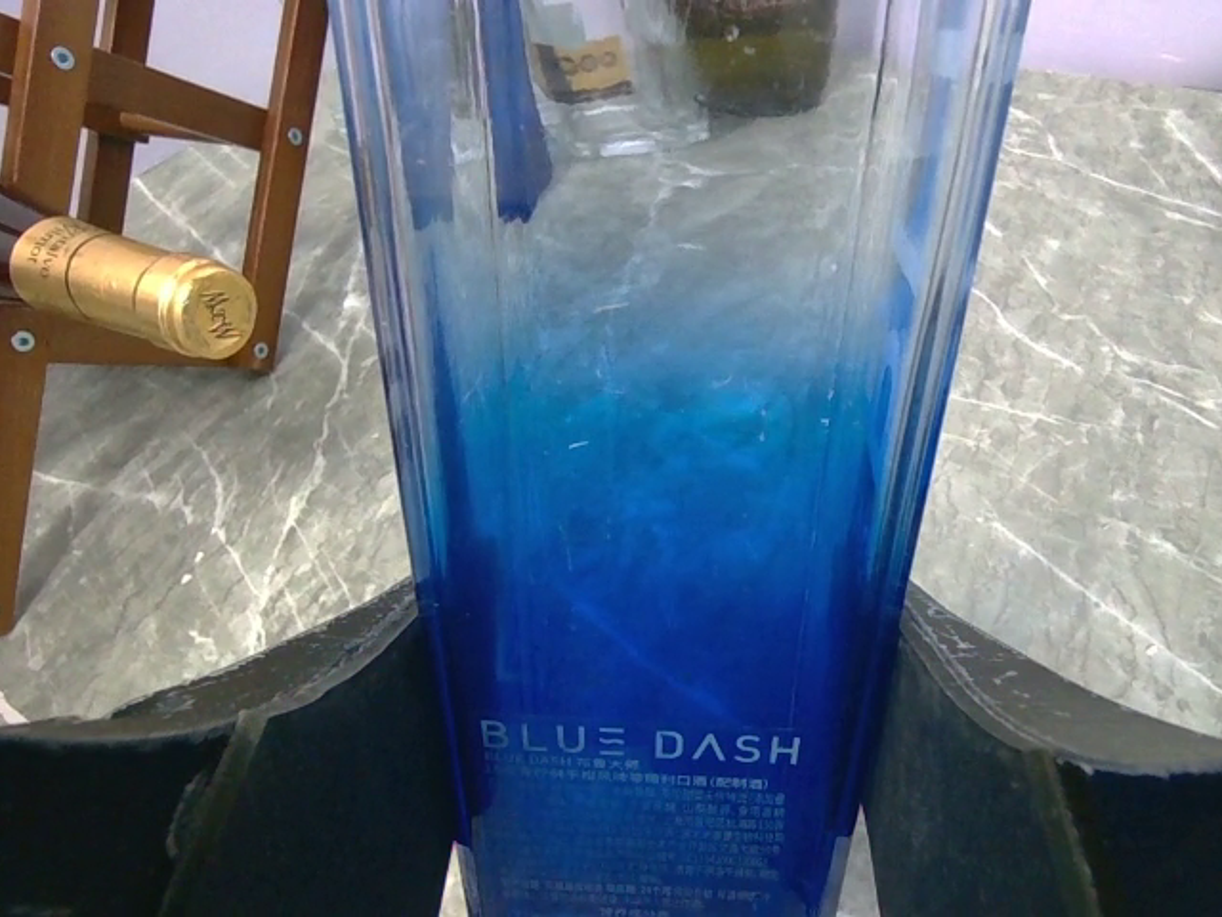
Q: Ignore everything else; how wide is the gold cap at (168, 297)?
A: 2.6 centimetres
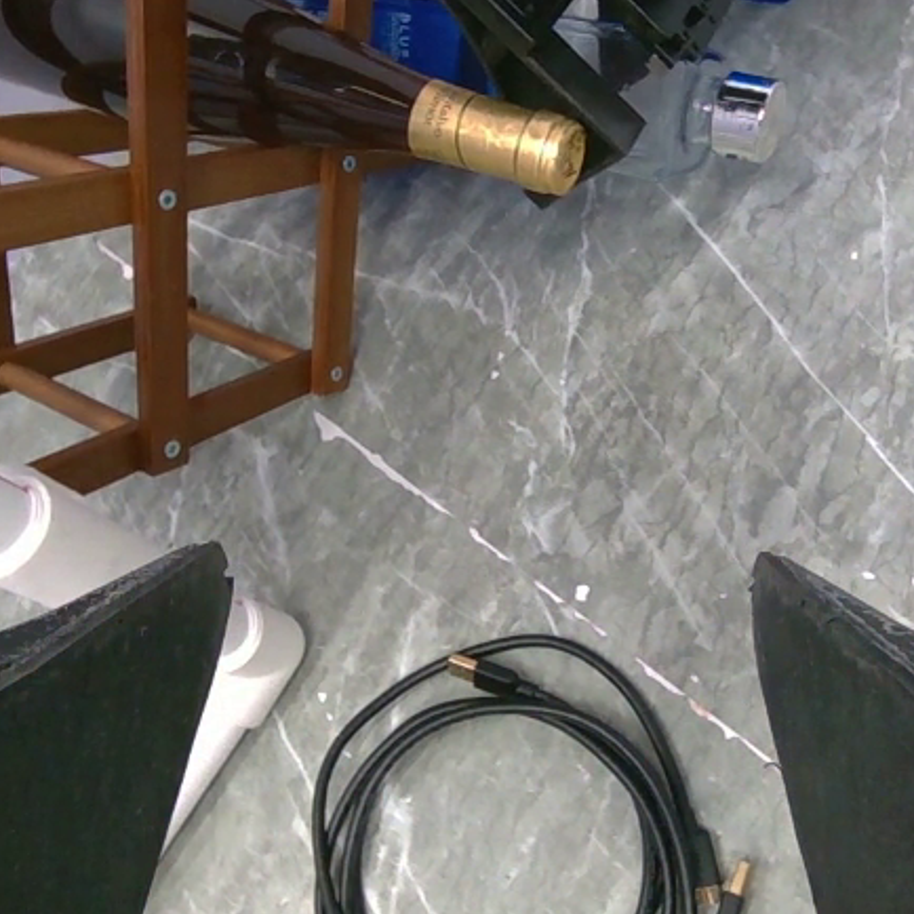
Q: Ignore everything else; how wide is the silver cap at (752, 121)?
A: 3.2 centimetres
